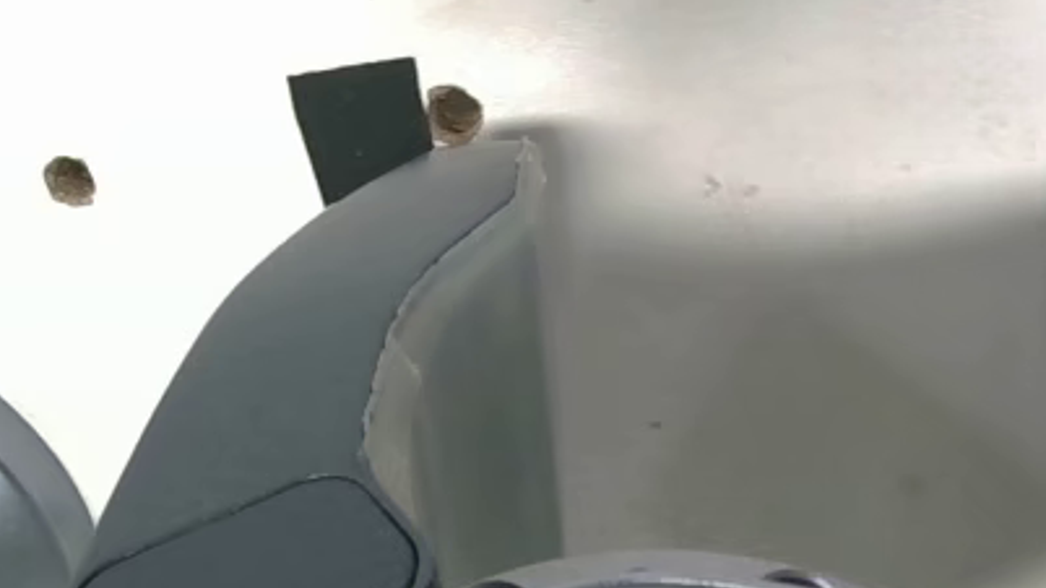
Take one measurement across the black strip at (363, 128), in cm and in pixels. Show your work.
Physical size ≈ 1.9 cm
Edges: (305, 141), (425, 116)
Size in pixels = √((425 - 305)² + (141 - 116)²) = 123 px
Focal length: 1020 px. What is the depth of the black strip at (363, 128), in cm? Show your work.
Depth = focal length · physical size / size in pixels = 1020 · 1.9 / 123 = 15.8 cm
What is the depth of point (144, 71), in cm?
15.4
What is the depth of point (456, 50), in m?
0.15
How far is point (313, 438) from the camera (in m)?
0.08
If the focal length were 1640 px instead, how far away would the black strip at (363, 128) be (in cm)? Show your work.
Depth = focal length · physical size / size in pixels = 1640 · 1.9 / 123 = 25.3 cm
